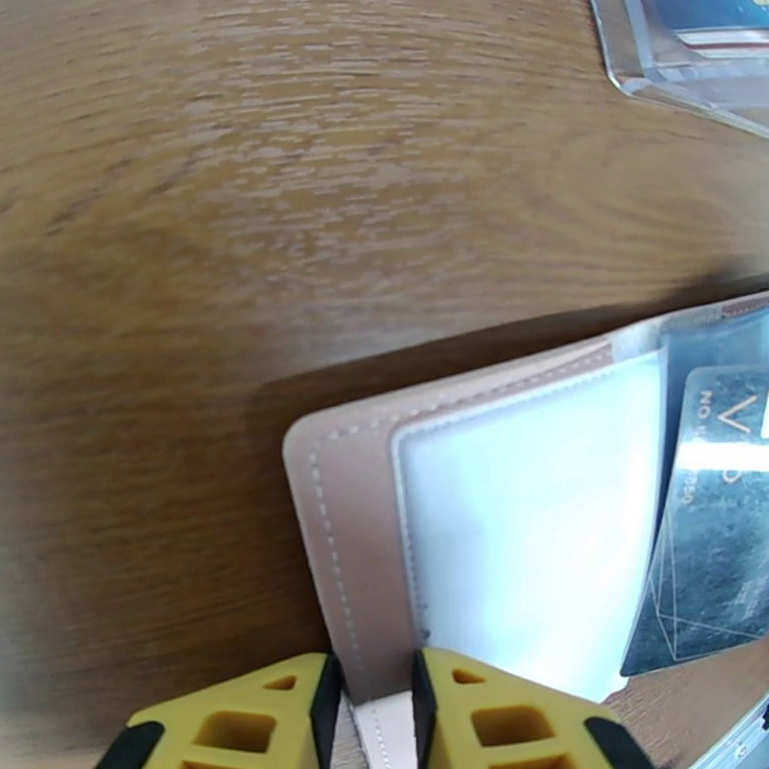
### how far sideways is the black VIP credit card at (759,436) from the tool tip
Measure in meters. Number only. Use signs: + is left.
-0.080

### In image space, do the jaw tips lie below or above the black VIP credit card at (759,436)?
below

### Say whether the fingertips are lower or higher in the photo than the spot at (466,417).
lower

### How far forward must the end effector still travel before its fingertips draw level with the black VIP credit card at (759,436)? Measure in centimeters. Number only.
2.1

